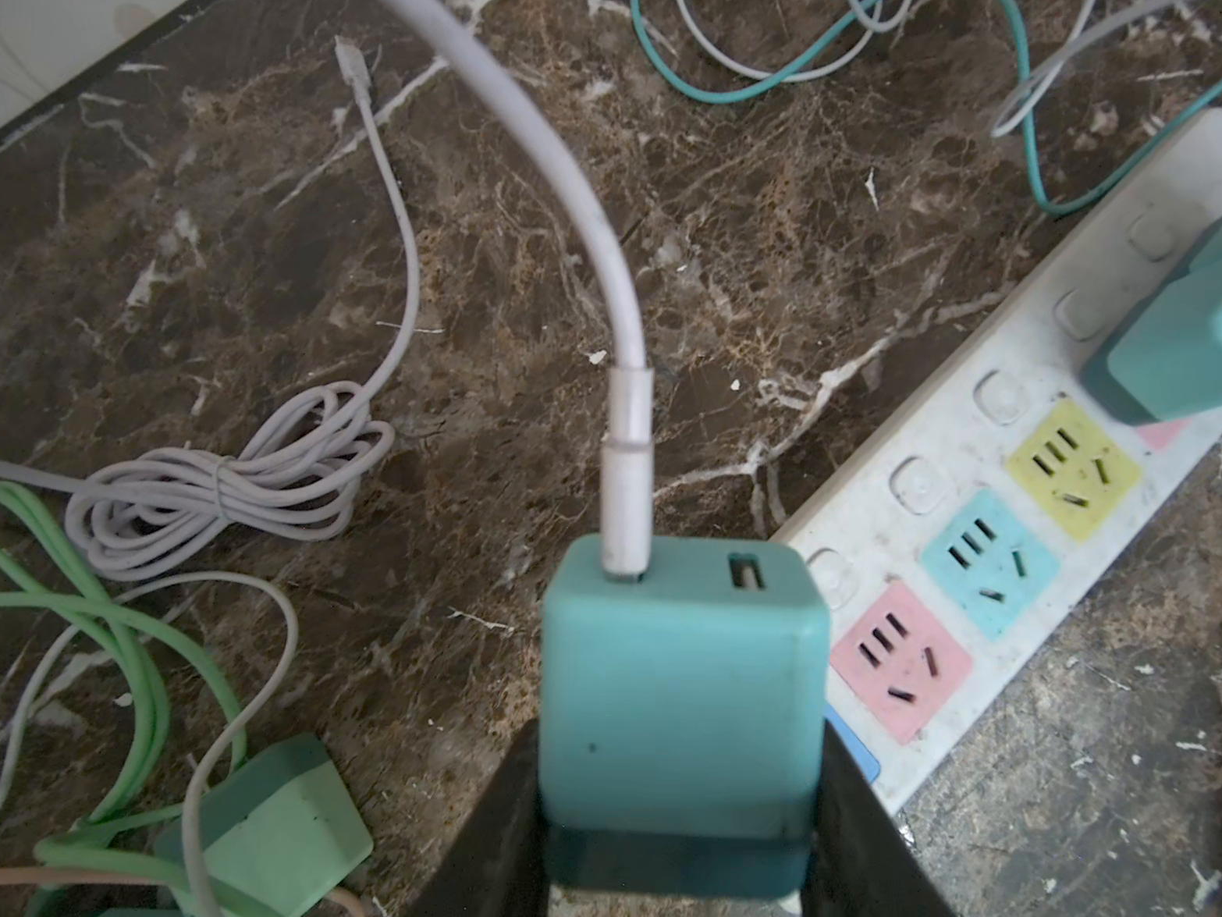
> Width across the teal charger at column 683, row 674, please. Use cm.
about 3.9 centimeters
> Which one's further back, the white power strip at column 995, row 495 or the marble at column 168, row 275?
the marble
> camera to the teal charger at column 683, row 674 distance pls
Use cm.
about 7.0 centimeters
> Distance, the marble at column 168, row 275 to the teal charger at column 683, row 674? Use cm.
about 27.5 centimeters
